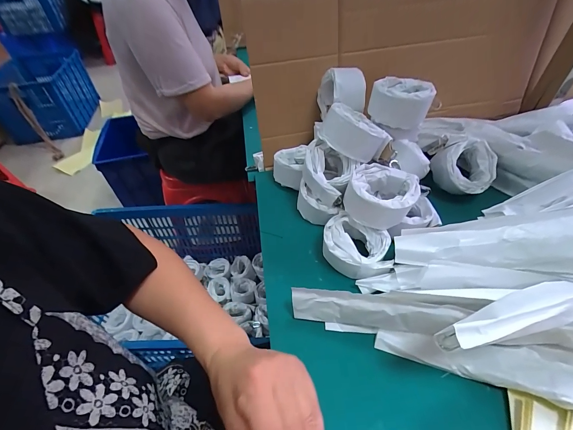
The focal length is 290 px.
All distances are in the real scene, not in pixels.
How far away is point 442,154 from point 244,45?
1.099 metres

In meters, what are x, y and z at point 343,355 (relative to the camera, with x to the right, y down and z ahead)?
(0.072, 0.176, 0.364)

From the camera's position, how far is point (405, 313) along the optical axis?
0.341 meters

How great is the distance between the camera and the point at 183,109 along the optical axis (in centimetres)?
80.4

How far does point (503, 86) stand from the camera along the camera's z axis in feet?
2.072

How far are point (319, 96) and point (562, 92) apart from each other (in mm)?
476

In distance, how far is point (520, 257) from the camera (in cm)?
33.4

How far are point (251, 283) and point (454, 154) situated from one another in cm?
86.8

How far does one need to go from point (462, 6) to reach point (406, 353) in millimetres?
666

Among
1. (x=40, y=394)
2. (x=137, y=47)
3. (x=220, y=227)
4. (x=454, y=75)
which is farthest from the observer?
(x=220, y=227)

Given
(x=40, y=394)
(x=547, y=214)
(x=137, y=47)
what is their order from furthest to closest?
(x=137, y=47) > (x=547, y=214) > (x=40, y=394)

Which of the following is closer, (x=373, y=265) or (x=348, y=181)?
(x=373, y=265)

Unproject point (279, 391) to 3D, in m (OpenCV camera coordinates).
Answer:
(-0.005, 0.132, 0.216)

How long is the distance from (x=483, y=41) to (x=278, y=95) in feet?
1.421

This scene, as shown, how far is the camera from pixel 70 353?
0.195 m

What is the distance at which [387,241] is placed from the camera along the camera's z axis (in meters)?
0.417

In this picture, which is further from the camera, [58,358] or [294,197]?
[294,197]

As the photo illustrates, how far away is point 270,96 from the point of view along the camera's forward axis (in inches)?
29.35

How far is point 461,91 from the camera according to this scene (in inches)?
25.42

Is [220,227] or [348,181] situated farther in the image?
[220,227]

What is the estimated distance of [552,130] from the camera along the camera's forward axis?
1.479ft

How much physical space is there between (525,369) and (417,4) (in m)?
0.614

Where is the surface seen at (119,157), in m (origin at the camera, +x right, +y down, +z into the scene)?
(-0.811, -0.280, 1.405)
